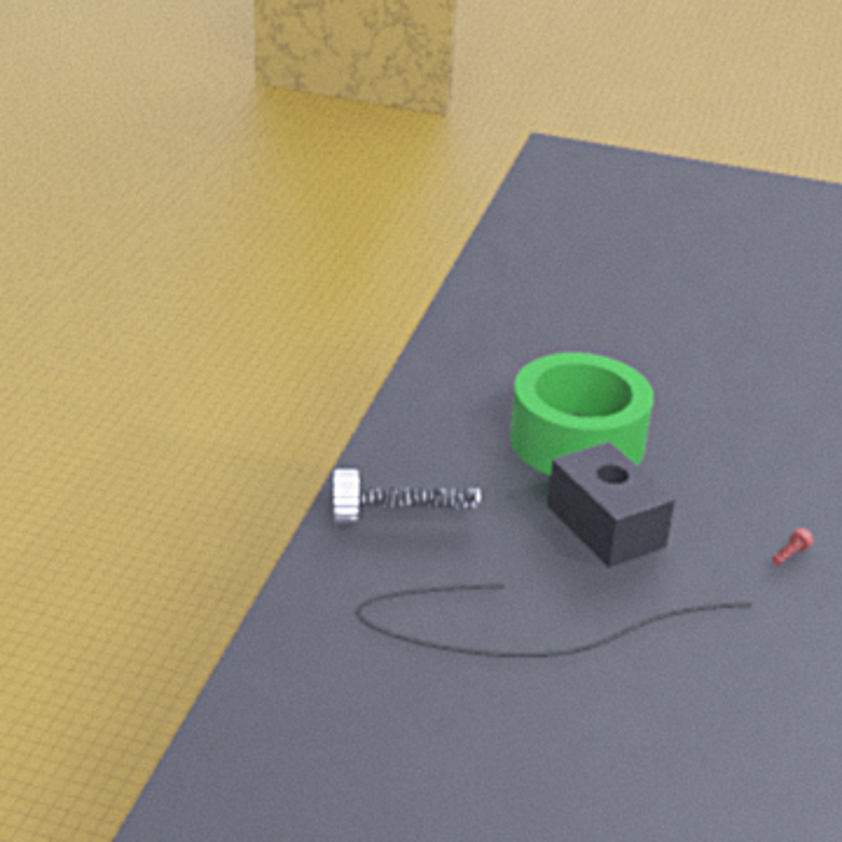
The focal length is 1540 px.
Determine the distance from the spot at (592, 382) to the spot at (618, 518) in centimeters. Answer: 18.9
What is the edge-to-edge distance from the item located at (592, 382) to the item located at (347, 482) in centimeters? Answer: 7.6
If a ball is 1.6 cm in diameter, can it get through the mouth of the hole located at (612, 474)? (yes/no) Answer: yes
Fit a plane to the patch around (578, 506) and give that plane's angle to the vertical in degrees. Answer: 0
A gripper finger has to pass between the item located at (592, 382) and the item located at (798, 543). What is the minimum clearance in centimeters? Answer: 13.4
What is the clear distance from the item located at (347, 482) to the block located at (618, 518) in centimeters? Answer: 5.4
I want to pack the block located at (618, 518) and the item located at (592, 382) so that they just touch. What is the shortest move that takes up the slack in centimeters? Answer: 0.9
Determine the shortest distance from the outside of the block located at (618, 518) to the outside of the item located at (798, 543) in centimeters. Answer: 7.4
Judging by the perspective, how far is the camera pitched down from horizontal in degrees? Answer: 35
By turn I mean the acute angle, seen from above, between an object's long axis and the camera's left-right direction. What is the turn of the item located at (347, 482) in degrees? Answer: 2
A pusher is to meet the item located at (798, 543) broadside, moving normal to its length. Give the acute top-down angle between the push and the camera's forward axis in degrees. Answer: 47
